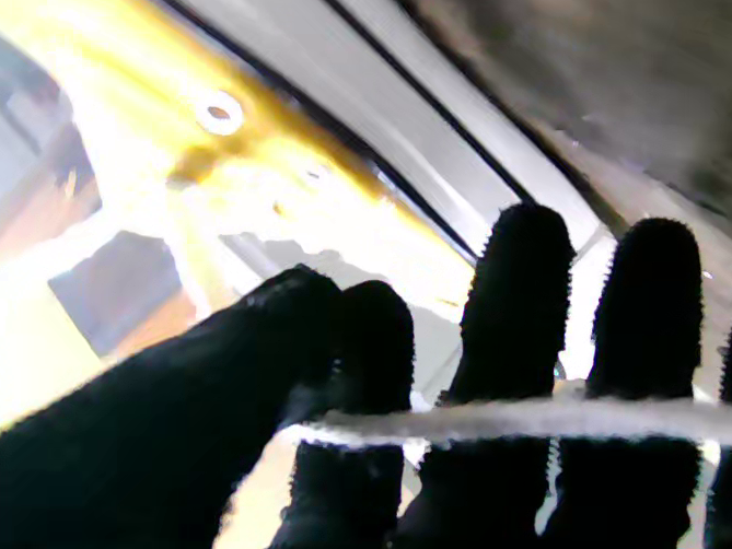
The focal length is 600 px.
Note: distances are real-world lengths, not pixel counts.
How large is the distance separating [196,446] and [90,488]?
10 millimetres

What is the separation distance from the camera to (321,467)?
0.10 meters

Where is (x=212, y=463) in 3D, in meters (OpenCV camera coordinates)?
(-0.016, 0.020, 0.067)

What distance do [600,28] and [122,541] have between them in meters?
0.08

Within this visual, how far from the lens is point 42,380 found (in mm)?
660

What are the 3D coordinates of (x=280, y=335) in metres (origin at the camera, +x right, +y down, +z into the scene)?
(-0.010, 0.008, 0.079)

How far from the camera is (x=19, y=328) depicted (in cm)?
68.6

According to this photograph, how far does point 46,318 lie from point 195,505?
688 mm

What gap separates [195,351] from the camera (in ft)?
0.24

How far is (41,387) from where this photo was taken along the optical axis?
65.8 cm

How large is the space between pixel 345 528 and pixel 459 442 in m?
0.03

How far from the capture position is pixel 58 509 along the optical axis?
0.193ft

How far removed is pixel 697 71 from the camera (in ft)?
0.23

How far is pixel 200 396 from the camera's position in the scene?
70 mm

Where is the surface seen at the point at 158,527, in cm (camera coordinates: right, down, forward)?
(-1.9, 2.4, 6.1)

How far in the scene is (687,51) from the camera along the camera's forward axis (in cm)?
6.7

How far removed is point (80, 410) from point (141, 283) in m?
0.61

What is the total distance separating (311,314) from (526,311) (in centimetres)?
3.1
